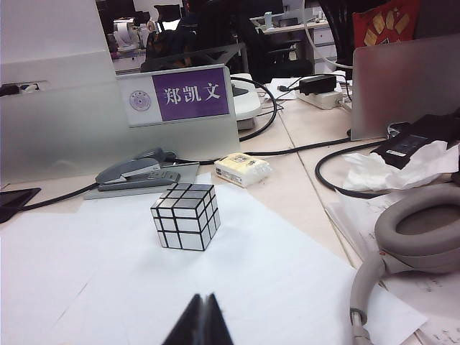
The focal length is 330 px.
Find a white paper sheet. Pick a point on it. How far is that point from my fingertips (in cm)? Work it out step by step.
Where the fingertips would meet: pixel (203, 298), depth ≈ 9.6 cm
White paper sheet: pixel (179, 280), depth ≈ 34.3 cm
Forward = object depth - fingertip depth = 34.3 - 9.6 = 24.7 cm
Right of the fingertips ≈ -4.8 cm
Down from the fingertips ≈ 7.7 cm
Distance = √(forward² + right² + down²) = √(24.7² + (-4.8)² + 7.7²) = 26.3 cm
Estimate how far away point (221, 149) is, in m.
0.617
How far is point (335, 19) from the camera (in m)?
1.811
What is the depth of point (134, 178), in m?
0.551
